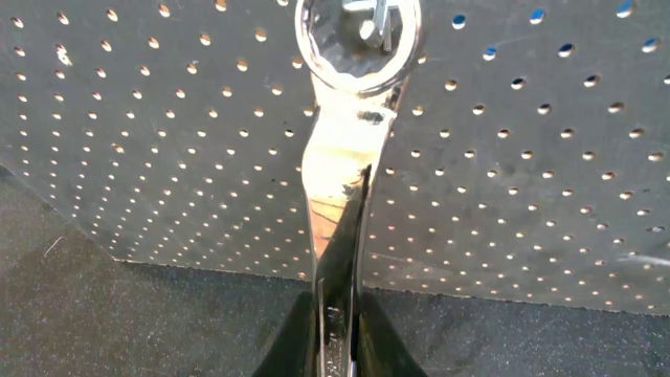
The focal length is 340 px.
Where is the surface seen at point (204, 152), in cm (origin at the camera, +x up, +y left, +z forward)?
(2.2, 7.5, 20.3)

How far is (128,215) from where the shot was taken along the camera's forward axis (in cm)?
27.8

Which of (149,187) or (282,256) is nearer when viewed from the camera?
(149,187)

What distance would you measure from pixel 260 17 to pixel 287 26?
0.45 inches

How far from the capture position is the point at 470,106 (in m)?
0.146

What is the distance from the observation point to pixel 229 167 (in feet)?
0.686

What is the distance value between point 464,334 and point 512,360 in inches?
1.42

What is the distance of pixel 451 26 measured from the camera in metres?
0.123

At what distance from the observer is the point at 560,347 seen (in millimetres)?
250

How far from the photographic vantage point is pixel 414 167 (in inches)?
7.06

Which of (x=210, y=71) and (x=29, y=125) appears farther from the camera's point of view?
(x=29, y=125)

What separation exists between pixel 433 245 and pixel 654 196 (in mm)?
116

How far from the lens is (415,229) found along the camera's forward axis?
0.728ft

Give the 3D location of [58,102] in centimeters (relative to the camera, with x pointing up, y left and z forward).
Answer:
(5.0, 15.6, 19.3)

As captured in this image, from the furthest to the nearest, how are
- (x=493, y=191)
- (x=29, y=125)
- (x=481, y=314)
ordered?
(x=481, y=314)
(x=29, y=125)
(x=493, y=191)

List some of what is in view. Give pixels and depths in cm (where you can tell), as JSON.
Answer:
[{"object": "metal hook", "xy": [378, 16]}, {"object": "shiny steel wrench", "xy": [340, 189]}, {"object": "pegboard", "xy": [544, 157], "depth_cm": 15.8}]

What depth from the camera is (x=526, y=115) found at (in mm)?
144

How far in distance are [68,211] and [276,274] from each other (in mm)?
188
